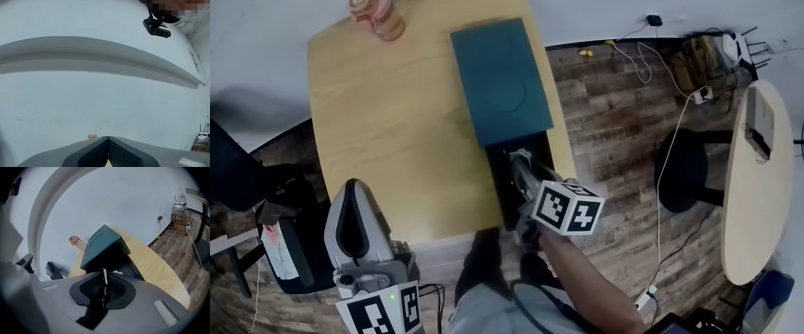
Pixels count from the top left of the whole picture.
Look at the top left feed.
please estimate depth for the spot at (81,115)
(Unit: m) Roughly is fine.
0.47 m.
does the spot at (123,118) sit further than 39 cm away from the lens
Yes.
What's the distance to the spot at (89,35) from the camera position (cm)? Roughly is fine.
50 cm.
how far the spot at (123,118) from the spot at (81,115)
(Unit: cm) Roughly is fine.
30 cm.
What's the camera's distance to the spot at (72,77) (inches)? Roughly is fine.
22 in.
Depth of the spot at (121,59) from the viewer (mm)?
722 mm.
